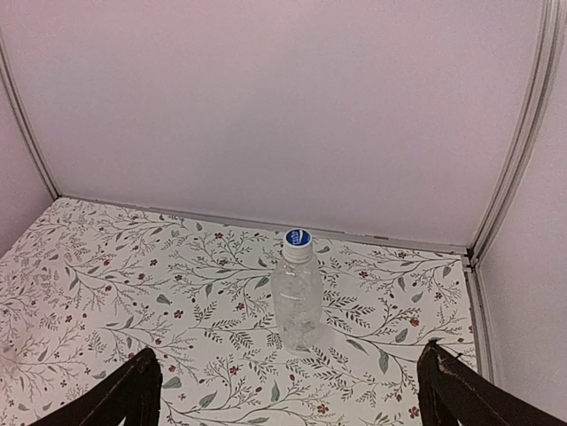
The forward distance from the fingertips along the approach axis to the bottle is 19.9 centimeters.
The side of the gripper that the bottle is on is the right.
